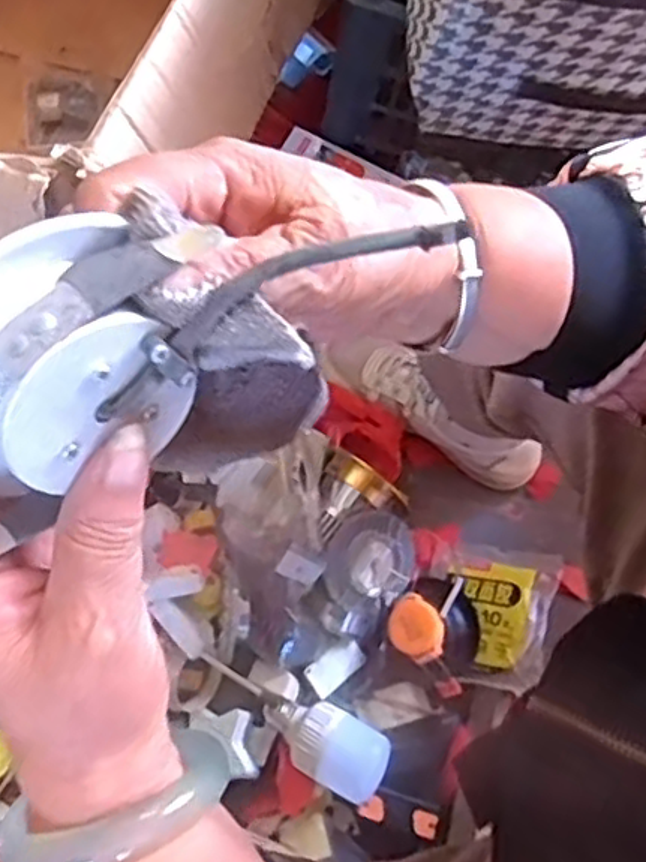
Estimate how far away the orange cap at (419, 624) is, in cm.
73.8
